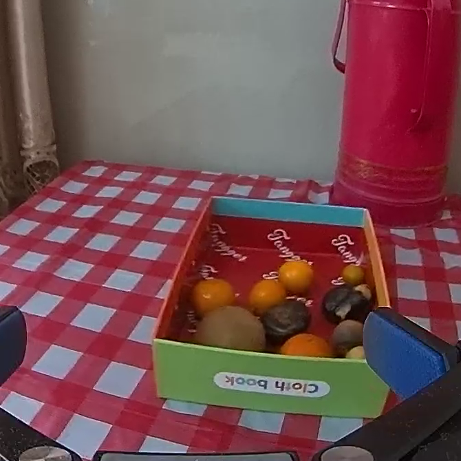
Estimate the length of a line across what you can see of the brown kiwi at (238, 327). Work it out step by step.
Actual span ≈ 5.0 cm
Edge pixels: (196, 324), (264, 330)
Apparent span = sqrt((264 - 196)^2 + (330 - 324)^2) = 68 px
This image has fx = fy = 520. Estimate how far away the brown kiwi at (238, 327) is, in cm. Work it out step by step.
Depth = focal length * actual span / apparent span = 520 * 5.0 / 68 = 38.2 cm
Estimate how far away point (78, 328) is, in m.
0.419
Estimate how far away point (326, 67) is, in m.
0.682
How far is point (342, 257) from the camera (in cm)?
51.7
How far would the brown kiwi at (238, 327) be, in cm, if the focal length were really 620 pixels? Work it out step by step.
Depth = focal length * actual span / apparent span = 620 * 5.0 / 68 = 45.6 cm
